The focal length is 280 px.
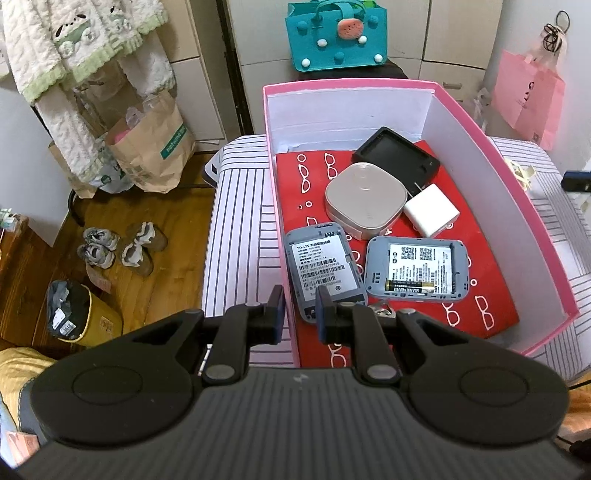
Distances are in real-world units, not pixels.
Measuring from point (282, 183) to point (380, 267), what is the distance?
144mm

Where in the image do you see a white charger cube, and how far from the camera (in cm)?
(430, 210), 24.7 cm

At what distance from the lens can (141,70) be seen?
2.659 ft

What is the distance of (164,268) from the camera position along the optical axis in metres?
1.03

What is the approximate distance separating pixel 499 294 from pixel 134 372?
27.4 centimetres

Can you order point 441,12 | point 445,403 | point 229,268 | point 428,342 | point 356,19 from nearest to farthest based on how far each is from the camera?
point 445,403 → point 428,342 → point 229,268 → point 356,19 → point 441,12

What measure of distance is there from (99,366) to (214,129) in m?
1.33

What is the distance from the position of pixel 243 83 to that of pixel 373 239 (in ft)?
3.12

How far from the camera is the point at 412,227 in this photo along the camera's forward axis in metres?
0.26

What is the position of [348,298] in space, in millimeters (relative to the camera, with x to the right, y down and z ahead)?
(43, 61, 231)

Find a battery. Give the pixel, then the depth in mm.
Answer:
(410,285), 225 mm

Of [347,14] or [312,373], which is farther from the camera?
[347,14]

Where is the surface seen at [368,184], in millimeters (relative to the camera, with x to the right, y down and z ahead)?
(72, -44, 275)

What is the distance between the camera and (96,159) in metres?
0.69

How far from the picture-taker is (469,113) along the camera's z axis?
3.305ft

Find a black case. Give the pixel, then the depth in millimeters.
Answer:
[397, 158], 299 millimeters

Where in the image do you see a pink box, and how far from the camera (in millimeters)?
(517, 206), 183 millimeters

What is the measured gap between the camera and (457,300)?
0.21m

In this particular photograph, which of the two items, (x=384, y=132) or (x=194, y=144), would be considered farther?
(x=194, y=144)

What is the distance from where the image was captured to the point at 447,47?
2.664ft

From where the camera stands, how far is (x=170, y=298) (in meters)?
0.95
